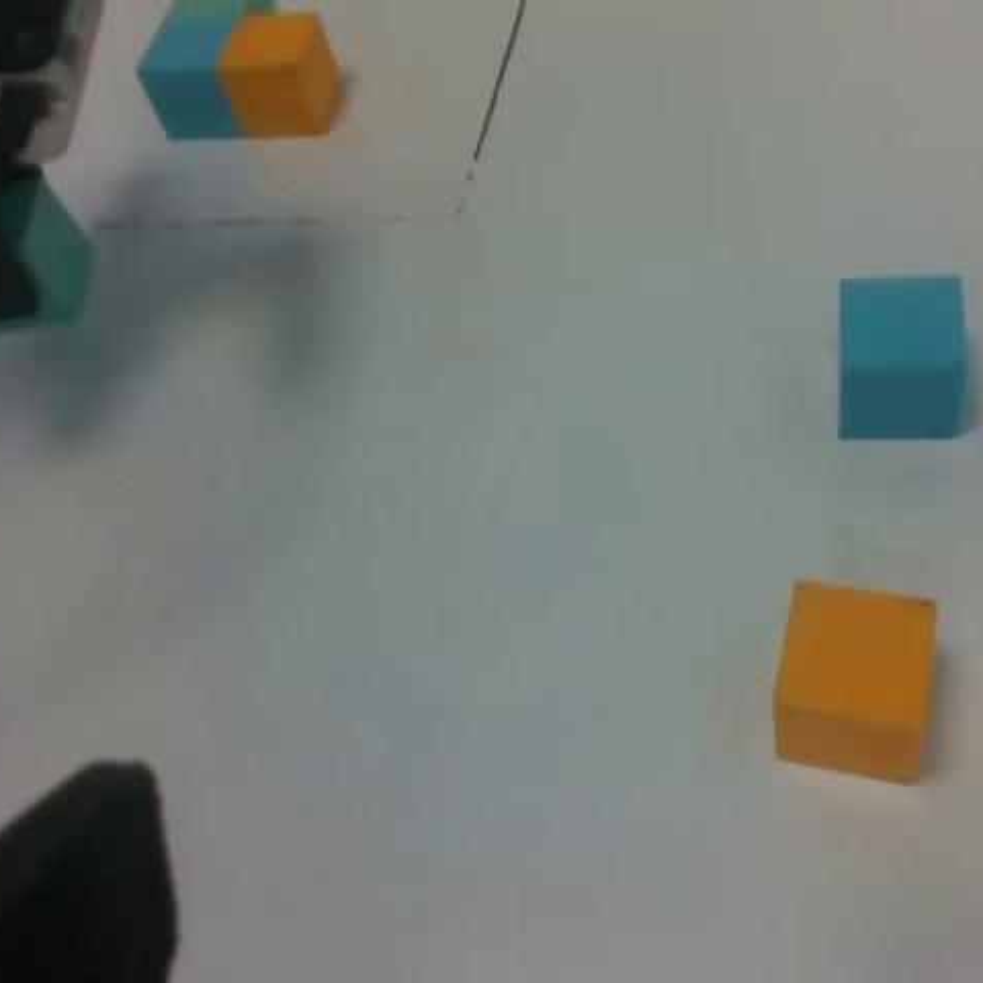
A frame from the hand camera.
Query: After a quarter turn clockwise, is the teal-green block at pixel (33,220) below or above the orange block at pixel (857,654)?
Result: above
Query: Suppose a calibration error shifted a marker from the blue block at pixel (902,326) to the teal-green block at pixel (33,220). In which direction is the shift, right or left?
Result: left
Query: Which way must the camera pan, left or right, for the blue block at pixel (902,326) to leave the frame without ever passing the middle?
Result: left
